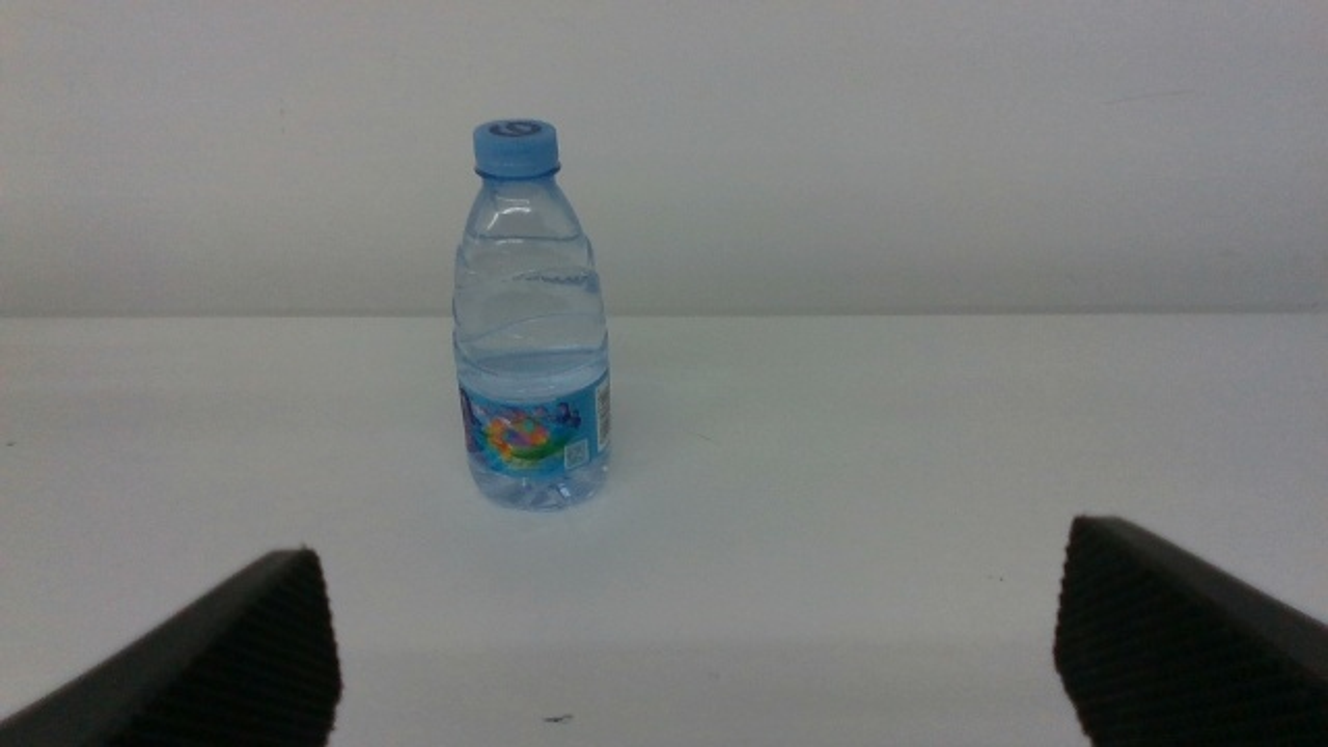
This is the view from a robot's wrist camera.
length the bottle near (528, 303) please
16.0 cm.
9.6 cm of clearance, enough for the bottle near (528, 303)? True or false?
True.
